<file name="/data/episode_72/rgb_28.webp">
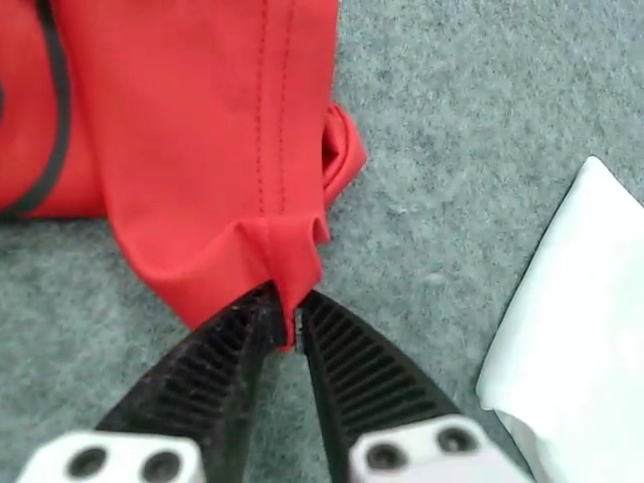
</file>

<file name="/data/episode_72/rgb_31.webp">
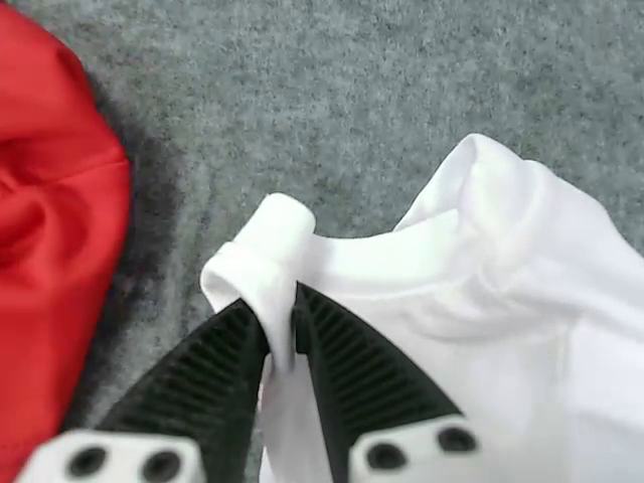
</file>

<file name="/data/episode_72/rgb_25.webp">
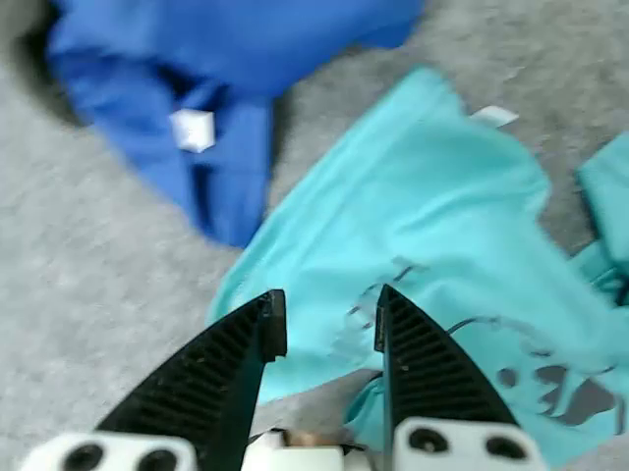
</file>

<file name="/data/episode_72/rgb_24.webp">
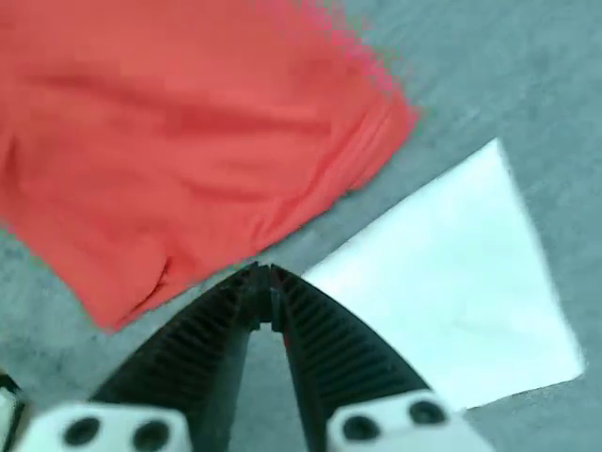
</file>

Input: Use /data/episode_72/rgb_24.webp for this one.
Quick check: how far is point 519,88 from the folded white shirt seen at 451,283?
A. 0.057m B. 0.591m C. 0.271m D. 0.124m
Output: D.
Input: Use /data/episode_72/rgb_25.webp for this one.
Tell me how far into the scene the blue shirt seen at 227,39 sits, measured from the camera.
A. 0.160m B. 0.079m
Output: A.
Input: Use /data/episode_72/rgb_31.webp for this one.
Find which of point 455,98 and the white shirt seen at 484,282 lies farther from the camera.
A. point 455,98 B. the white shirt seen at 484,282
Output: A.
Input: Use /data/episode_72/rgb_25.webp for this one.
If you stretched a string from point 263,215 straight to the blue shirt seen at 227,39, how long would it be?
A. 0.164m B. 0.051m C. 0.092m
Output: C.
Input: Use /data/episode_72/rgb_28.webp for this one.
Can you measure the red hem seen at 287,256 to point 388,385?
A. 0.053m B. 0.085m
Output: A.
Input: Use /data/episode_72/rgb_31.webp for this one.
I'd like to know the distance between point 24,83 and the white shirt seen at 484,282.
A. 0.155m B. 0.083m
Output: A.
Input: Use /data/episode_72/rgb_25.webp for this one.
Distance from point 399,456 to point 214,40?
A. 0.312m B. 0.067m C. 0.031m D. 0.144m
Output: D.
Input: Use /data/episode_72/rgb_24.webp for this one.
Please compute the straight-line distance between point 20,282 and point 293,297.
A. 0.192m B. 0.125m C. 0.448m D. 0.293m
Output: A.
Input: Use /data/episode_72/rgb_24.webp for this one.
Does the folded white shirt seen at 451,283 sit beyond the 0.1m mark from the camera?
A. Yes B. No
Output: A.
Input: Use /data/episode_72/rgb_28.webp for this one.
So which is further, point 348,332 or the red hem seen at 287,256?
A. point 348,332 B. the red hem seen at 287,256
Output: B.
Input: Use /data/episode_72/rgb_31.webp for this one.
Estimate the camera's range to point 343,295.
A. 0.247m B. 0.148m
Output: B.
